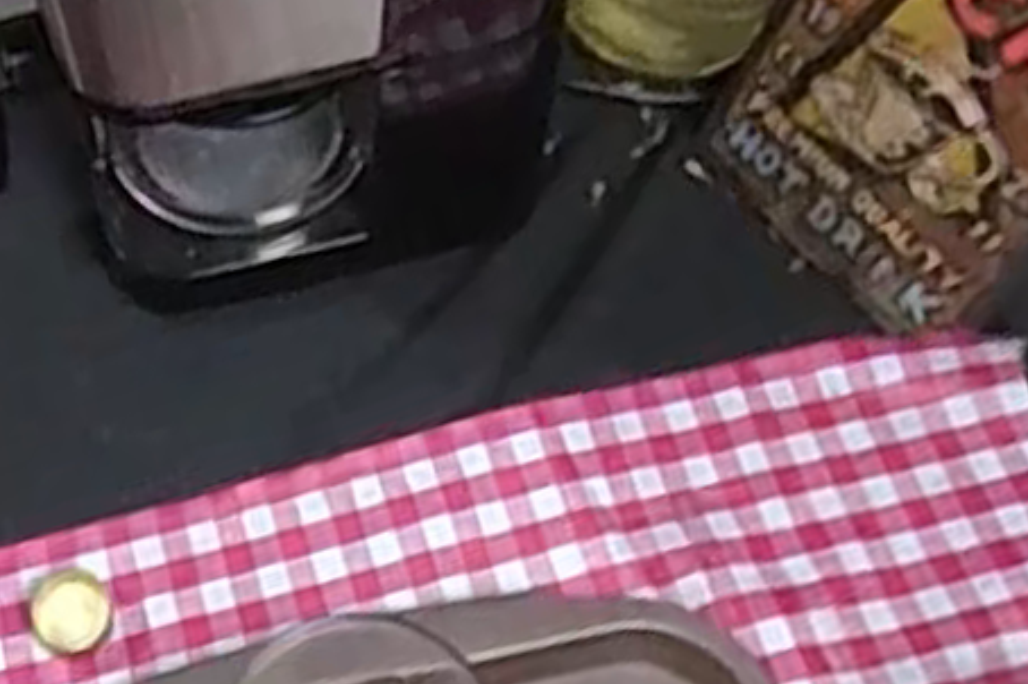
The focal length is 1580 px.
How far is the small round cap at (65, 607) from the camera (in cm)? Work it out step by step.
Endpoints: (70, 567), (70, 659)
Actual size ≈ 3.6 cm
Size in pixels = 659 − 567 = 92 px
Depth = focal length × actual size / size in pixels = 1580 × 3.6 / 92 = 61.8 cm
